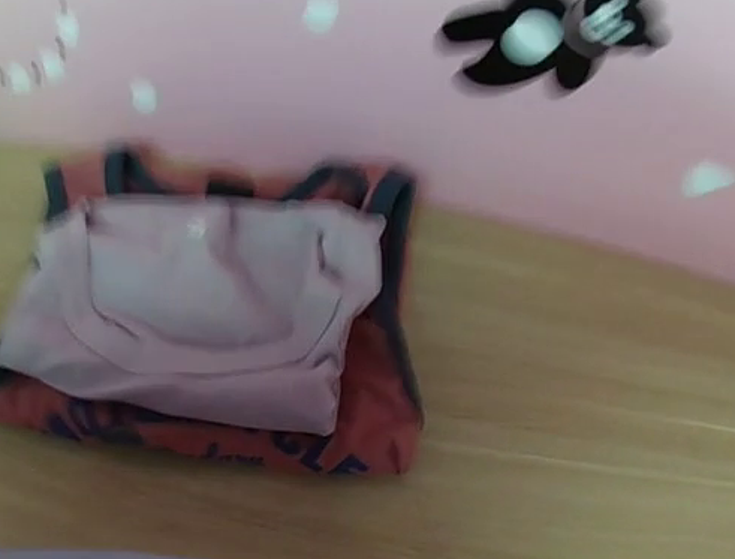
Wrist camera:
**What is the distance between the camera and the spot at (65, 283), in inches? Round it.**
15

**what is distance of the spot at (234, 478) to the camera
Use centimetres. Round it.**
38

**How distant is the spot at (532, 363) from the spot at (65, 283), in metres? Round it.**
0.33

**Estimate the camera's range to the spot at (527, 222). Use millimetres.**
511

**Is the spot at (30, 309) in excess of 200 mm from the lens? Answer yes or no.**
Yes.

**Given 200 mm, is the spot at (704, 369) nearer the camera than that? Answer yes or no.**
No.

